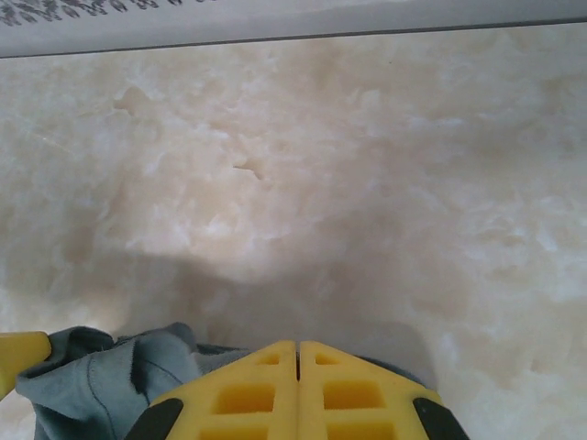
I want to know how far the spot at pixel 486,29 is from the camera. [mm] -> 243
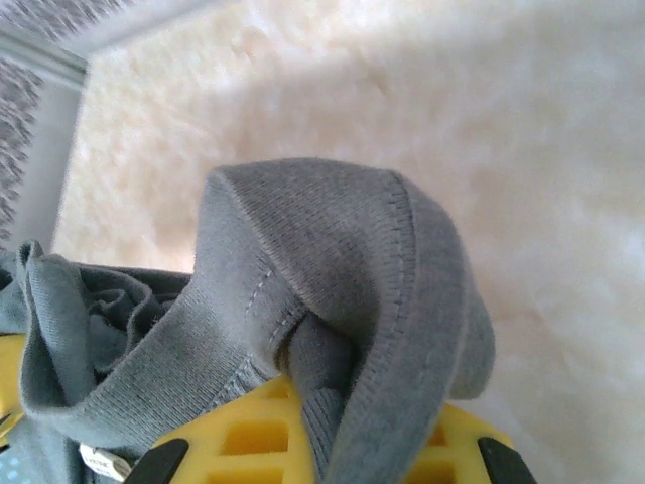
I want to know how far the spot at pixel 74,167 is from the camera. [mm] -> 564
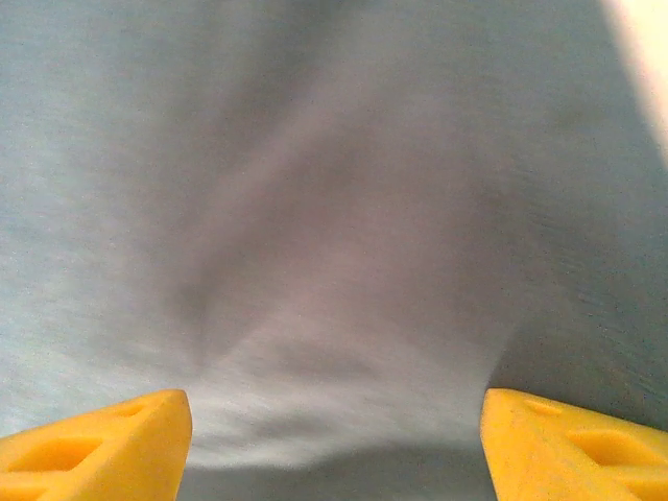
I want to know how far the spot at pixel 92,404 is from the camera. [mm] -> 137
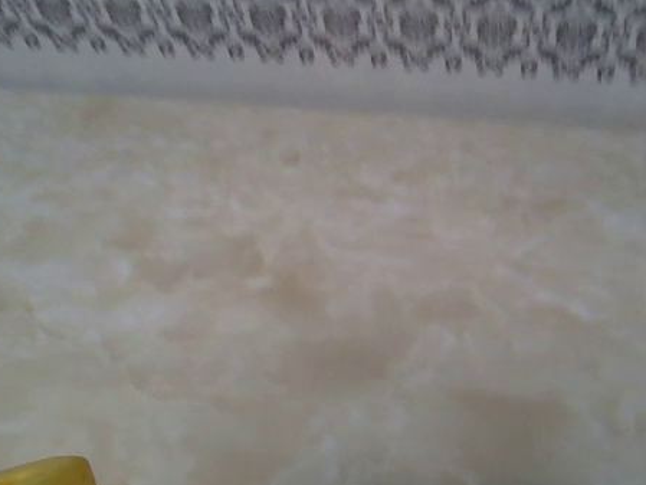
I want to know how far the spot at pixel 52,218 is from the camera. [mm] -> 375
